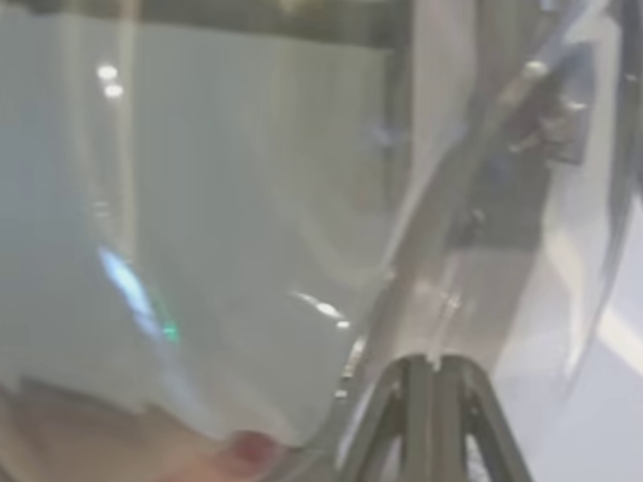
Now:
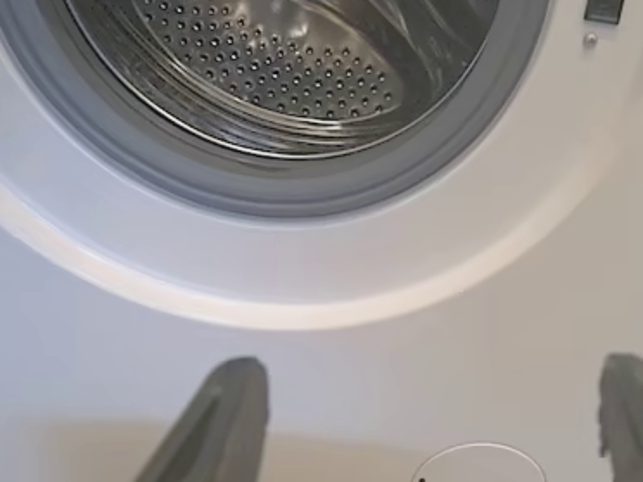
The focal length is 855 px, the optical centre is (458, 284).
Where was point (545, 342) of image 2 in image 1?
out of view
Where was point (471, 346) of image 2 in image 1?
out of view
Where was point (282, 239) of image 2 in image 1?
out of view
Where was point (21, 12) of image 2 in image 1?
out of view
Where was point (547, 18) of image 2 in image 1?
out of view
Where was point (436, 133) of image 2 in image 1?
out of view
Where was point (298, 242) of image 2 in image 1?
out of view
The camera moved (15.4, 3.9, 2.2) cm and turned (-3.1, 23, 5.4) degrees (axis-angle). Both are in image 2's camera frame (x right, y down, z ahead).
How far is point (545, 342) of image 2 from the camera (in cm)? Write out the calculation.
In image 1: out of view, so can't triangulate
Depth ~ 61.6 cm
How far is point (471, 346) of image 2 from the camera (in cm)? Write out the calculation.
In image 1: out of view, so can't triangulate
Depth ~ 61.6 cm
